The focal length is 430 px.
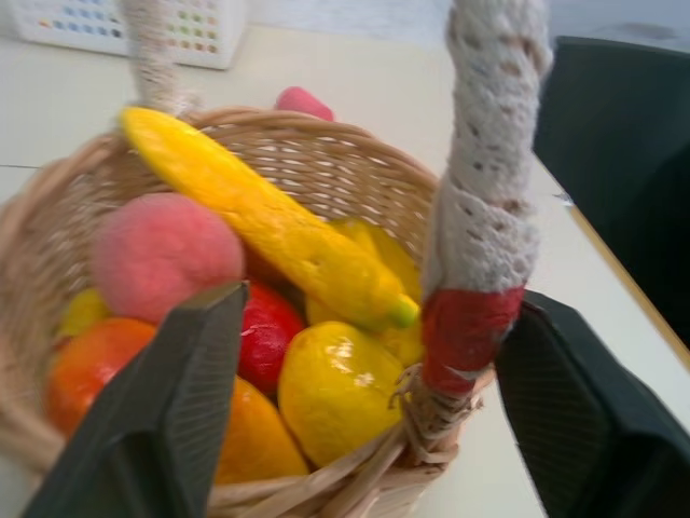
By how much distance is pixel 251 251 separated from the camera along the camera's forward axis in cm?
20.6

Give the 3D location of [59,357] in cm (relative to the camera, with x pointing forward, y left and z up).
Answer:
(15.1, 10.0, -3.5)

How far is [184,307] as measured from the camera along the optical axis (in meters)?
0.079

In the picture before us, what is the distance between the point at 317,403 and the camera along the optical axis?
0.157 meters

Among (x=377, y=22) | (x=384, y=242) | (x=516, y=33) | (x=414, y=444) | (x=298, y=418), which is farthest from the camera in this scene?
(x=377, y=22)

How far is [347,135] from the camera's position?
23.8cm

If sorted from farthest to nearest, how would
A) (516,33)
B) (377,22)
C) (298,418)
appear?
(377,22) → (298,418) → (516,33)

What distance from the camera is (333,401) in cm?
15.6

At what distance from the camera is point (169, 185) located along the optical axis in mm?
201

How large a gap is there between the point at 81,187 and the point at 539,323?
0.664ft

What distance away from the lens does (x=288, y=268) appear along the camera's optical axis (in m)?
0.199

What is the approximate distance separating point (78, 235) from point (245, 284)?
0.448 feet

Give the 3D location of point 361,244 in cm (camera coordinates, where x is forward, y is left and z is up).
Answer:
(22.9, -1.2, 0.8)

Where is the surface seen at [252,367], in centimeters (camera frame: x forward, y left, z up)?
(17.9, 3.6, -4.6)

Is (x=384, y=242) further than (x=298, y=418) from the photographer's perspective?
Yes

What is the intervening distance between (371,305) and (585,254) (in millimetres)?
257

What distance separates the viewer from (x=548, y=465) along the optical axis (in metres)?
0.068

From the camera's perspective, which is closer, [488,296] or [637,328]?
[488,296]

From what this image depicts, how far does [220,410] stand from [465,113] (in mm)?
68

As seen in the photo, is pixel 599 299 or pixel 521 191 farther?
pixel 599 299

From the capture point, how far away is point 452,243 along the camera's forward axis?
7.3cm

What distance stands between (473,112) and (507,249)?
0.023 metres
